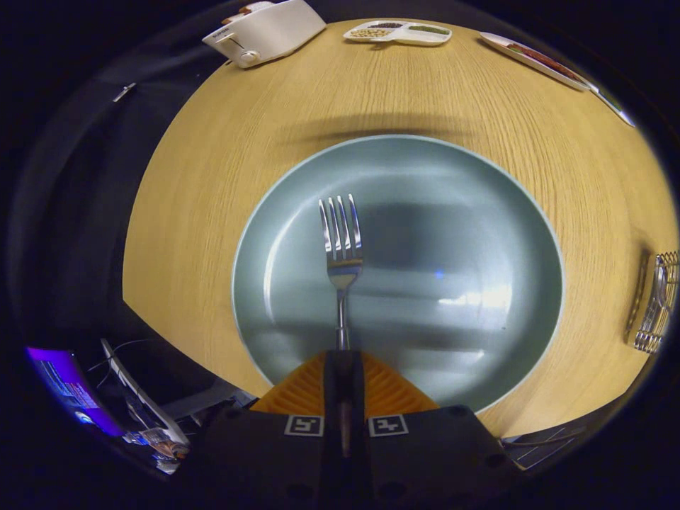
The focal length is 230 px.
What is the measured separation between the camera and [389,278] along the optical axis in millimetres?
144

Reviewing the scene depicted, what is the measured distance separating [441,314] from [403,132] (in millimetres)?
156

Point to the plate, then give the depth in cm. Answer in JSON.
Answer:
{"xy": [489, 212], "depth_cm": 12.1}

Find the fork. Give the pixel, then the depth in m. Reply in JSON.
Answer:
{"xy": [341, 244], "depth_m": 0.155}

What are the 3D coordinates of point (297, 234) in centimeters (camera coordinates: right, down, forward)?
(-3.1, -1.7, 16.5)

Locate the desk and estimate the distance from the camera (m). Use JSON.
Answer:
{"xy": [206, 212], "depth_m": 0.216}

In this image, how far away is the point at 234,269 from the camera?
15.4 centimetres

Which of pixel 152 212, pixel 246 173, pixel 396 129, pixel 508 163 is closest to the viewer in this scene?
pixel 508 163

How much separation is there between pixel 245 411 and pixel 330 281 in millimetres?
106

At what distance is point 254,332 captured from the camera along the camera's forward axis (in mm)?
153

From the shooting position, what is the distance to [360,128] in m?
0.17

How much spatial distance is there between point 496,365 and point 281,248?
0.18m

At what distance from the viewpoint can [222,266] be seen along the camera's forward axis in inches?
7.80

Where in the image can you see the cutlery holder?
(659, 301)

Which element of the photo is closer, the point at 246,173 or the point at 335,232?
the point at 335,232

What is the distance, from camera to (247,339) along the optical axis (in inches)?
5.82

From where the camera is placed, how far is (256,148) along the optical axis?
204 millimetres

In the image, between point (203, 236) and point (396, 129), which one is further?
point (203, 236)

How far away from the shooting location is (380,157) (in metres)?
0.14

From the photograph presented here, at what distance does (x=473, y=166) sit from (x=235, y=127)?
0.27 meters

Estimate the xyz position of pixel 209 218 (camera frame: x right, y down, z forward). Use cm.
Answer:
(-13.7, -4.5, 21.3)
